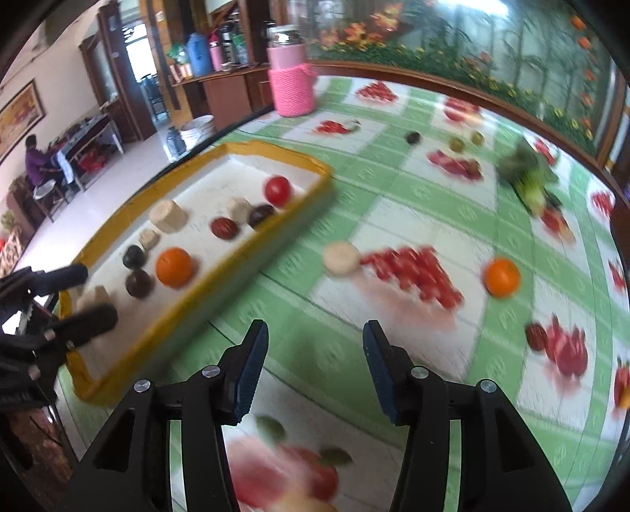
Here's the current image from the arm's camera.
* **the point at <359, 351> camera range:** 157 millimetres
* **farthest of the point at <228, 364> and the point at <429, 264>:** the point at <429, 264>
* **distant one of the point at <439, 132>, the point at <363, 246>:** the point at <439, 132>
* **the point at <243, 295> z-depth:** 188 millimetres
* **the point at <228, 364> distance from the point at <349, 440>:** 100 millimetres
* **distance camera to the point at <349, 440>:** 122 millimetres
